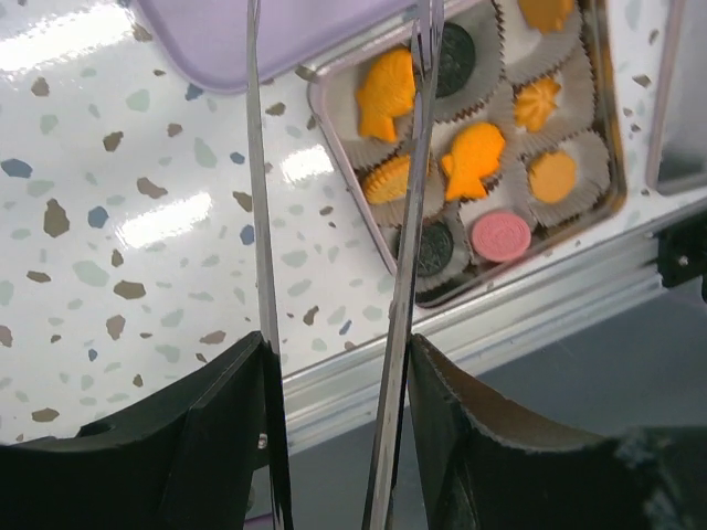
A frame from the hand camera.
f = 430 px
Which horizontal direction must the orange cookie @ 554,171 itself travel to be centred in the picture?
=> left
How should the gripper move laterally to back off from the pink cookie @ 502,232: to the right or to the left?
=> left
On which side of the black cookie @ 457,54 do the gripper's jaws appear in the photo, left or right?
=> left
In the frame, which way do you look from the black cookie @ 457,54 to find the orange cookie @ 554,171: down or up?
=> down
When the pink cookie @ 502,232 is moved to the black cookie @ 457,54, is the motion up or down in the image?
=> up
